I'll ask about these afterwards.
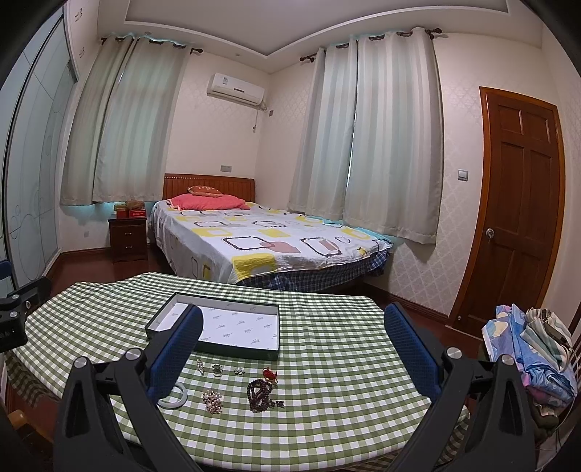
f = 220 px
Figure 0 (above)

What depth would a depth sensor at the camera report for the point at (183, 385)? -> Somewhere near 0.330 m.
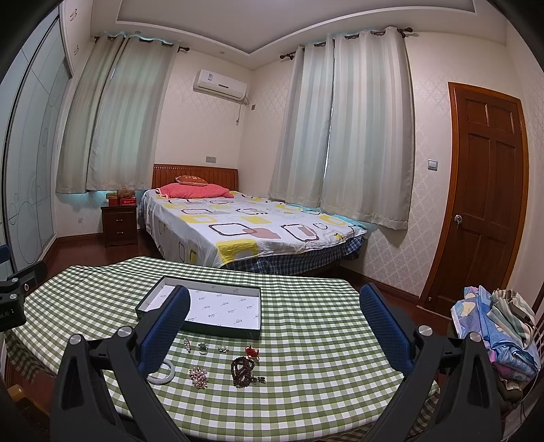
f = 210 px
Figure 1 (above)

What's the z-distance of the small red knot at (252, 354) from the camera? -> It's about 0.392 m away.
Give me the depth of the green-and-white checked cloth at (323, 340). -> Close to 0.469 m.
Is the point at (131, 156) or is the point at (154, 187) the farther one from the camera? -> The point at (154, 187) is farther.
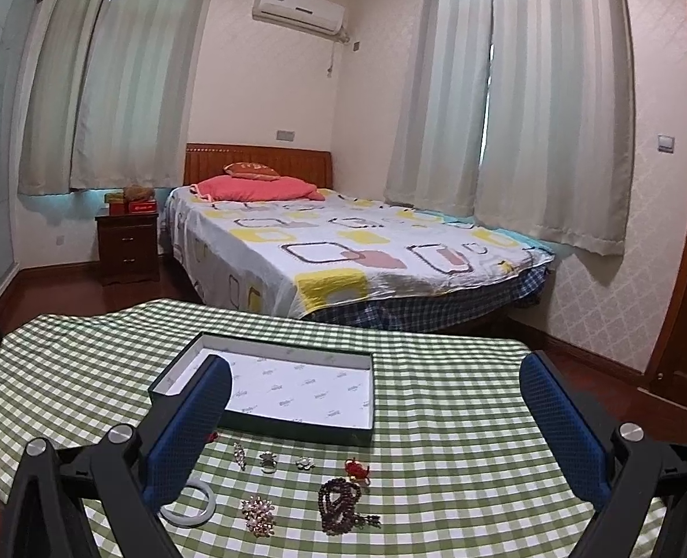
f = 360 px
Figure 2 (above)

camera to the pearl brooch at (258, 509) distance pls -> Approximately 0.326 m.
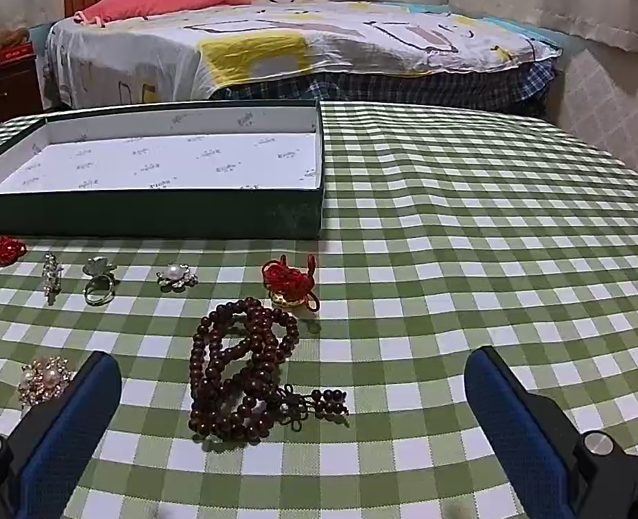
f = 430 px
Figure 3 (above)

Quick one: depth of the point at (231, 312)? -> Roughly 0.201 m from the viewpoint.
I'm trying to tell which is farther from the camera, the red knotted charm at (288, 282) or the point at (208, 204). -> Farther: the point at (208, 204)
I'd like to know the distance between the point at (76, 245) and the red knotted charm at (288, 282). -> Best guess: 0.158 m.
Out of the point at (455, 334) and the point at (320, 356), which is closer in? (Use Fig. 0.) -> That would be the point at (320, 356).
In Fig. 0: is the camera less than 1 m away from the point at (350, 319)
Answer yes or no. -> Yes.
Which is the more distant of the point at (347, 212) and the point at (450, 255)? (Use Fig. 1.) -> Looks like the point at (347, 212).
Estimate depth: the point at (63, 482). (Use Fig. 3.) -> I'd say 0.068 m.
